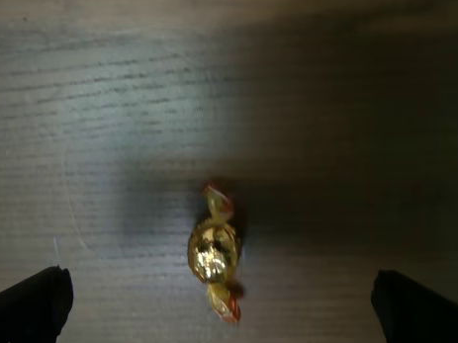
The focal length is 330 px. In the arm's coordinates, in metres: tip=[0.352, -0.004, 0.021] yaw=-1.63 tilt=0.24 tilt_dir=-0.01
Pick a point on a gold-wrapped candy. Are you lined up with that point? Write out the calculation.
Gold-wrapped candy: at (215, 242)
Going straight down, the gripper lands at: (228, 236)
Error right in the image ≈ -0.005 m
Error up in the image ≈ -0.002 m
Image right, in the arm's axes = (cos(yaw), sin(yaw)) = (cos(-1.63), sin(-1.63)) = (-0.059, -0.998)
Image up, in the arm's axes = (-sin(yaw), cos(yaw)) = (0.998, -0.059)
Move = error right × image right + error up × image up = -0.005 × (-0.059, -0.998) + (-0.002) × (0.998, -0.059) = (-0.002, 0.005) m
Goal = tip + move = (0.352, -0.004) + (-0.002, 0.005) = (0.350, 0.001) m
Length of the move = √((-0.002)² + 0.005²) = 0.005 m
Lined up (within 0.02 m)? 0.005 < 0.02, so yes
